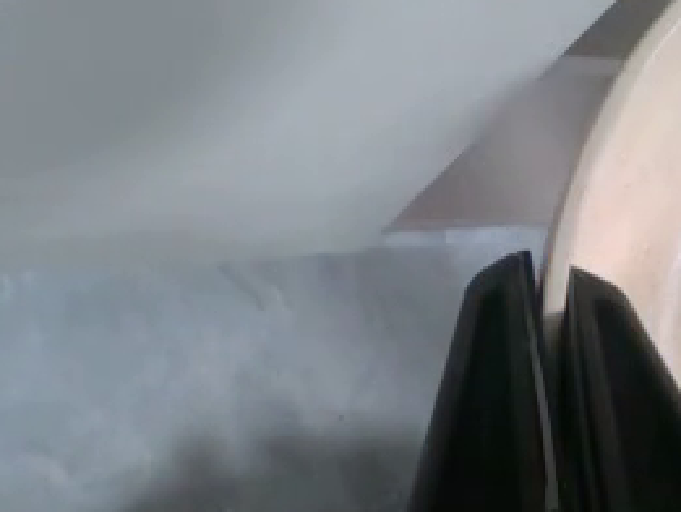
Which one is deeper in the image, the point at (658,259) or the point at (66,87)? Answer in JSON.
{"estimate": "point at (66,87)"}
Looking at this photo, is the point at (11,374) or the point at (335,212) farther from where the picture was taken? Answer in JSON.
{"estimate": "point at (11,374)"}
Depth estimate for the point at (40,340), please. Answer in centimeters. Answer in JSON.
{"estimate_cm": 72}
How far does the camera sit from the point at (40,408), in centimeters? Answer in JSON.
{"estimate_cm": 71}
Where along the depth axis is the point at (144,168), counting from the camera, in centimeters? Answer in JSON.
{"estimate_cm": 44}
